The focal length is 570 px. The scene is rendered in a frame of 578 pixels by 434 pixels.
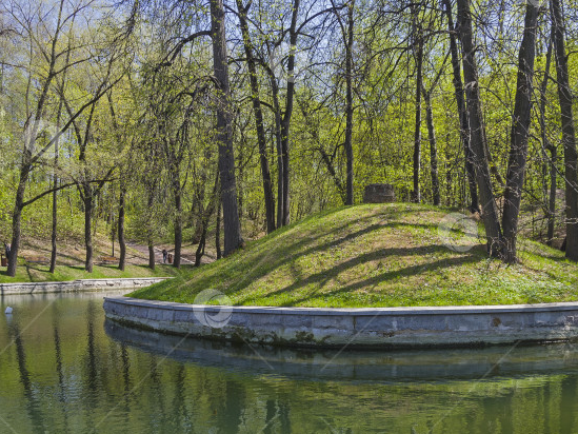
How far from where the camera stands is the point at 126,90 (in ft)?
90.1

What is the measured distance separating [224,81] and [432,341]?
9.36 metres

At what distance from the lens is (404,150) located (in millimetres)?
26074

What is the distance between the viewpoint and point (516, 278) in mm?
12734

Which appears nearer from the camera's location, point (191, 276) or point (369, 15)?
point (369, 15)

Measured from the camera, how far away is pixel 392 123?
22.4 metres

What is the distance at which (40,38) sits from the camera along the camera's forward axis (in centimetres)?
2976

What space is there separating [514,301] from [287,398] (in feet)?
20.7

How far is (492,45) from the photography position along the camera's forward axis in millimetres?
11564

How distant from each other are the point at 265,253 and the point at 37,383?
24.9ft

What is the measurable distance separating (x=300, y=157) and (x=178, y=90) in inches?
398

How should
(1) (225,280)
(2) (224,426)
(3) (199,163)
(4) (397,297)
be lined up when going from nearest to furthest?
(2) (224,426), (4) (397,297), (1) (225,280), (3) (199,163)

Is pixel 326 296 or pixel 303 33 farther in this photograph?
pixel 303 33

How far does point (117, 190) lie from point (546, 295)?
67.9 ft

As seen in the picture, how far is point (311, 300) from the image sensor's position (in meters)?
12.0

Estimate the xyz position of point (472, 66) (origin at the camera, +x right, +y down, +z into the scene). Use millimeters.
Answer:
(4065, -3322, 12868)

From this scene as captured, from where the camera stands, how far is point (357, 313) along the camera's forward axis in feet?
35.3

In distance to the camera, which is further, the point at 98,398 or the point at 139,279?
the point at 139,279

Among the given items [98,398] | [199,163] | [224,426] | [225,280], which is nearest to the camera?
[224,426]

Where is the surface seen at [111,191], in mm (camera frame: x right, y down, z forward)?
(-9600, -1379, 30319)

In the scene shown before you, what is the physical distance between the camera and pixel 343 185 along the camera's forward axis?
26.6 meters

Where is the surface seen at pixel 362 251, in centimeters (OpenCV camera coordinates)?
(181, 85, 1396)

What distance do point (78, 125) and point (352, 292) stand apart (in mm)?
27240
